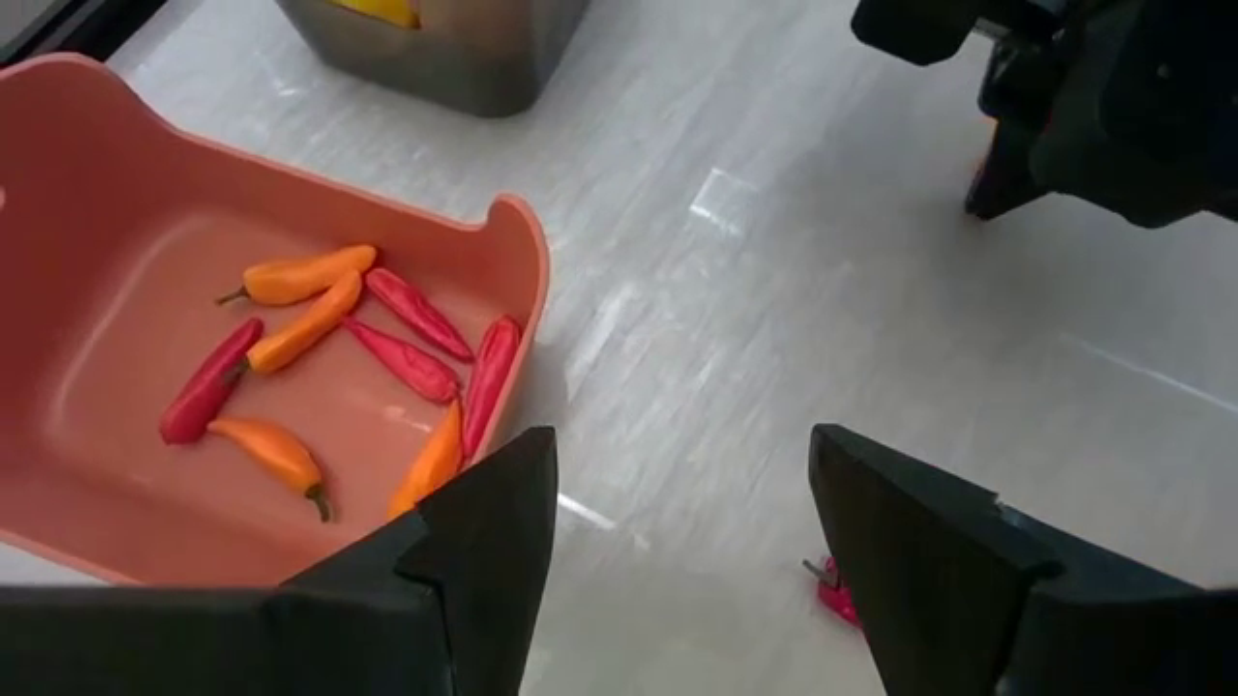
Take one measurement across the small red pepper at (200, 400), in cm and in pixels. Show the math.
Real span ~ 5.7 cm
Opposite edges: (168, 444), (260, 322)
Span in the image = sqrt((260 - 168)**2 + (444 - 322)**2) = 153 px
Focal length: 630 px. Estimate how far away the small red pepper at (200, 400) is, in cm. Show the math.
Distance from the camera = focal length * real span / span in the image = 630 * 5.7 / 153 = 23.5 cm
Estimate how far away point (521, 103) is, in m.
0.30
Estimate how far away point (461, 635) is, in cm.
6.4
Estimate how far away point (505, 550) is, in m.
0.08
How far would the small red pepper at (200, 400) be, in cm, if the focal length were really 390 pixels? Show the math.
Distance from the camera = focal length * real span / span in the image = 390 * 5.7 / 153 = 14.5 cm
